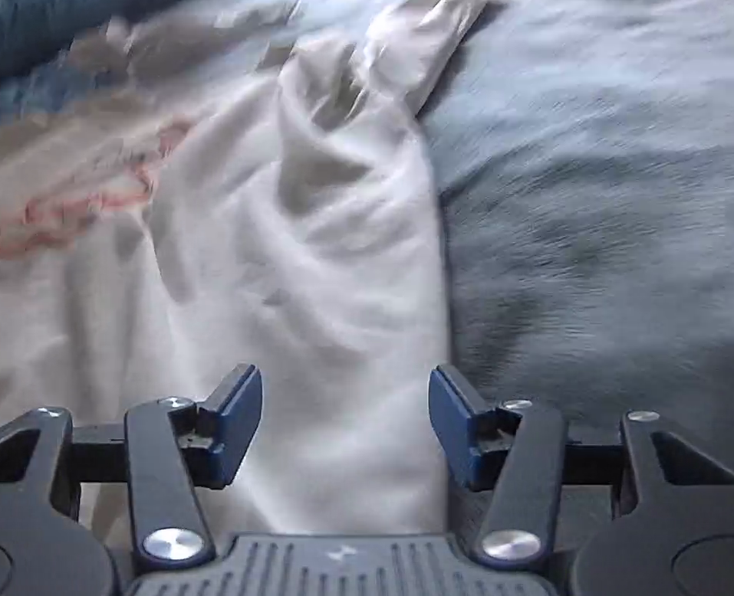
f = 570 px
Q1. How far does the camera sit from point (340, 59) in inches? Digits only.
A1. 16.0

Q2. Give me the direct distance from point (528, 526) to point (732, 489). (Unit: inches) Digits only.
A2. 1.2

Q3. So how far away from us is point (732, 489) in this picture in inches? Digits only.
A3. 2.5

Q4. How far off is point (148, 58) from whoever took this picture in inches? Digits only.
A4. 24.4

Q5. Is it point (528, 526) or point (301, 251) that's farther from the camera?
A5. point (301, 251)

